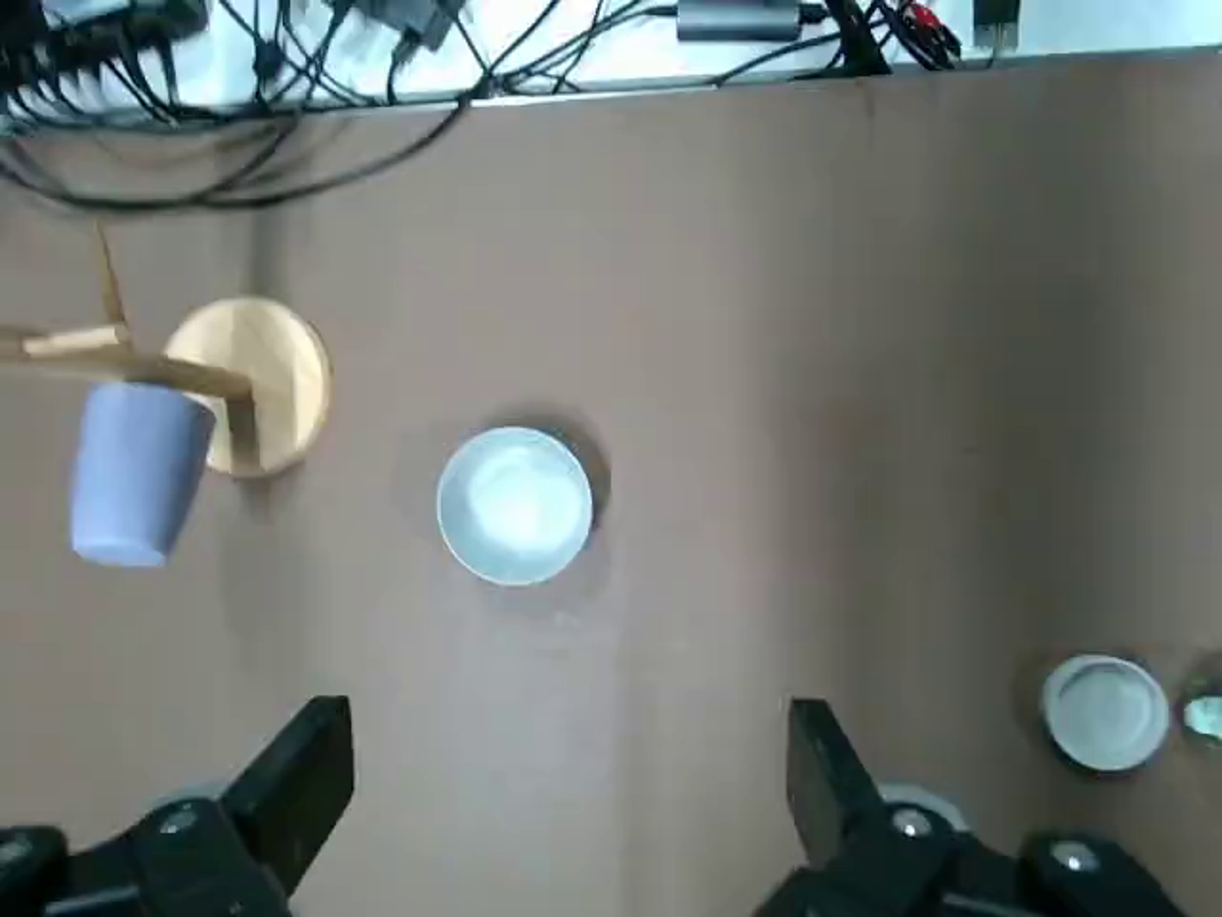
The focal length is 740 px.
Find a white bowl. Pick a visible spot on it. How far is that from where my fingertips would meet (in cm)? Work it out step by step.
Where the fingertips would meet: at (575, 709), depth ≈ 15.6 cm
White bowl: at (516, 497), depth ≈ 60.1 cm
Ahead = object depth - fingertip depth = 60.1 - 15.6 = 44.5 cm
Right of the fingertips ≈ -7.1 cm
Down from the fingertips ≈ -2.8 cm
Distance = sqrt(ahead^2 + right^2 + down^2) = sqrt(44.5^2 + (-7.1)^2 + (-2.8)^2) = 45.1 cm
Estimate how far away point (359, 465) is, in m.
0.619
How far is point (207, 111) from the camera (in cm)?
62.8
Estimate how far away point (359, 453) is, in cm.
61.9
